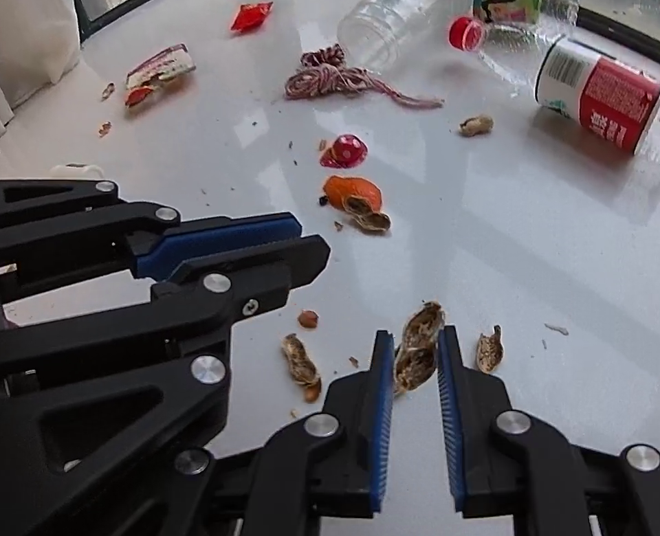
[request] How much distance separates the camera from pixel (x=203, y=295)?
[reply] 97 millimetres
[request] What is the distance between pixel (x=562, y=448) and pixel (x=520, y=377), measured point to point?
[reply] 138 millimetres
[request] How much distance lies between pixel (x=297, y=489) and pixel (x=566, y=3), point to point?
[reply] 444 millimetres
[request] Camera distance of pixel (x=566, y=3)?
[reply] 303 millimetres
